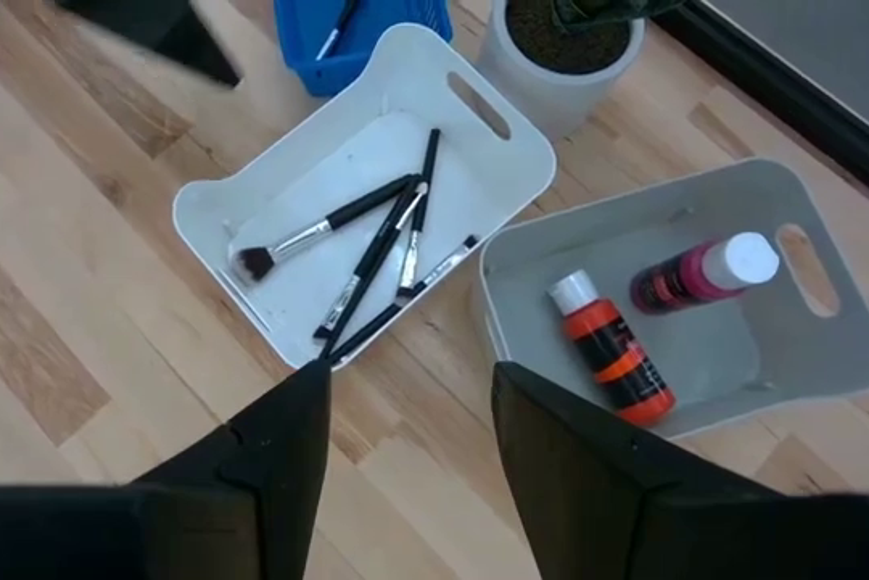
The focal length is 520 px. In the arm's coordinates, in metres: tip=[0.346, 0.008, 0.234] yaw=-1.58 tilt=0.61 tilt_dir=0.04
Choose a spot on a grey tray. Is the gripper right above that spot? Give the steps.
Grey tray: at (797, 379)
Spot straight below the gripper: (391, 412)
Gap right in the image ≈ 0.248 m
Gap up in the image ≈ 0.019 m
Image right, in the arm's axes = (cos(yaw), sin(yaw)) = (cos(-1.58), sin(-1.58)) = (-0.009, -1.000)
Image up, in the arm's axes = (-sin(yaw), cos(yaw)) = (1.000, -0.009)
Move = gap right × image right + gap up × image up = 0.248 × (-0.009, -1.000) + 0.019 × (1.000, -0.009) = (0.017, -0.248) m
Goal = tip + move = (0.346, 0.008) + (0.017, -0.248) = (0.363, -0.240) m
Distance to move = √(0.017² + (-0.248)²) = 0.249 m
Lined up (within 0.02 m)? 0.249 ≥ 0.02, so no
